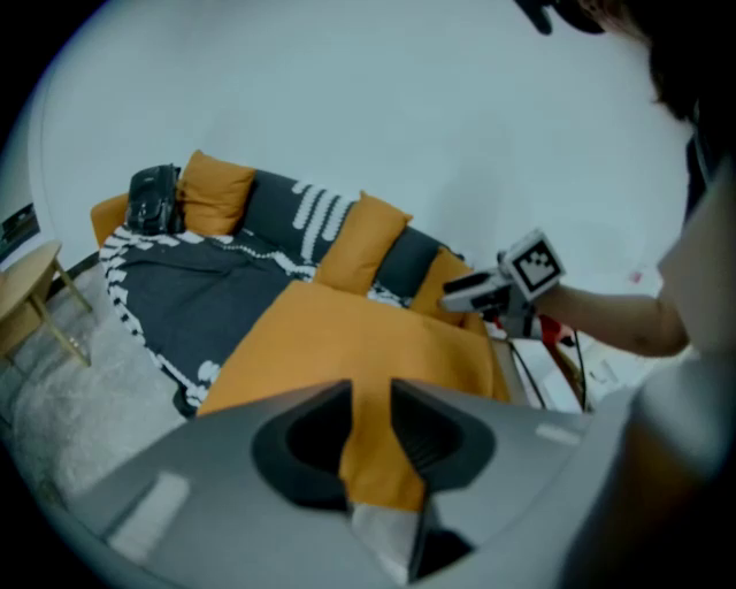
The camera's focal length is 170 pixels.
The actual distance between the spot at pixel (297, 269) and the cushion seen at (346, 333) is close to 14.4 inches.
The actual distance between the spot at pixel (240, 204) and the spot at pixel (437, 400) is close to 34.2 inches.
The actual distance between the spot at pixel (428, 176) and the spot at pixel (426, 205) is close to 4.1 inches.
